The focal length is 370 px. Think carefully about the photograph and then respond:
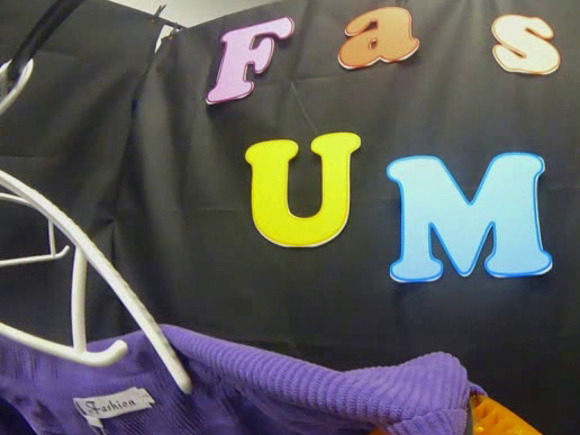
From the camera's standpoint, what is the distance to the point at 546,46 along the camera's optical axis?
2.155ft

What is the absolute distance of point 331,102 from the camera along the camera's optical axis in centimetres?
90.3

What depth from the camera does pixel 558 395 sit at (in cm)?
58.5

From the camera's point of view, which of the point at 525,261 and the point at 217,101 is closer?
the point at 525,261

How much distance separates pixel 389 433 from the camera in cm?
9.4

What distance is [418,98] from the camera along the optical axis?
0.797 meters

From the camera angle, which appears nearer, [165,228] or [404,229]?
[404,229]

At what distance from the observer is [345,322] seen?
0.803m

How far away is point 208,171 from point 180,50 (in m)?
0.657

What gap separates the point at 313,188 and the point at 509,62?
61.2 cm

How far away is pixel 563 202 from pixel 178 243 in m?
1.022

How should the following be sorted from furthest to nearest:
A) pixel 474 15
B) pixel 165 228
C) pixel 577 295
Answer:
pixel 165 228, pixel 474 15, pixel 577 295

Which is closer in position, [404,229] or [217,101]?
[404,229]

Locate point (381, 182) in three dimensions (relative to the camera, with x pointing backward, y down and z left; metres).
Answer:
(-0.805, -0.091, -0.208)

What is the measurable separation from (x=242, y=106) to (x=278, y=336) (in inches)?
28.15

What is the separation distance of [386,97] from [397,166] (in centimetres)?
21.6

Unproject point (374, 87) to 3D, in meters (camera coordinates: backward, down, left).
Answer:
(-0.855, -0.379, -0.192)

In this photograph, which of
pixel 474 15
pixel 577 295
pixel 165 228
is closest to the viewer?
pixel 577 295

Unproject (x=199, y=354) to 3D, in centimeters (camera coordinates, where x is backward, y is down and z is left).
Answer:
(-16.7, 7.3, 5.2)

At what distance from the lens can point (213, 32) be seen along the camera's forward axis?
119.5 cm

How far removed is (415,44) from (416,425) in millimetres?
986

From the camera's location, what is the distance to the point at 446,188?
73.3cm

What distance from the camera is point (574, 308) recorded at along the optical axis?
0.583m
